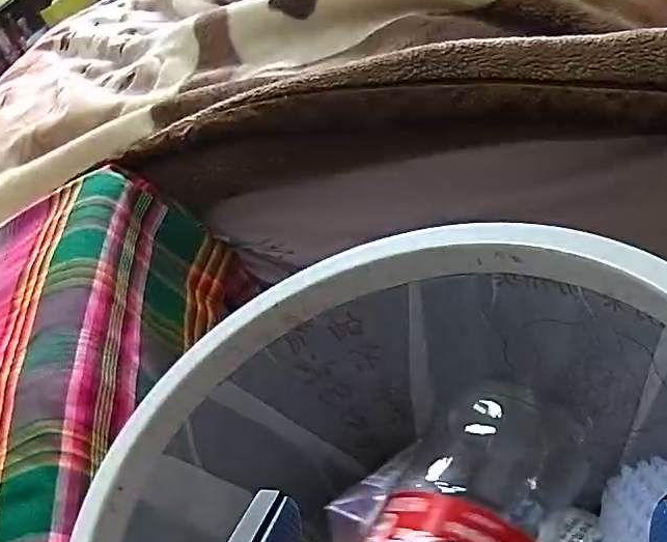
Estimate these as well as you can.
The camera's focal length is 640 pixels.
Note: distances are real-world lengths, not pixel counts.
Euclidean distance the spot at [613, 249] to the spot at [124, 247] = 31.5 cm
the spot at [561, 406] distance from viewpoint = 23.6 cm
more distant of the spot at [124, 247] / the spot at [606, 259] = the spot at [124, 247]
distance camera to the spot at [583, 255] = 19.5 cm
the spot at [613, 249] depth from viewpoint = 19.0 cm
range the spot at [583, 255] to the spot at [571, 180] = 28.4 cm
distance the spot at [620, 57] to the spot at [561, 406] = 29.7 cm
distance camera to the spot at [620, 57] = 41.1 cm
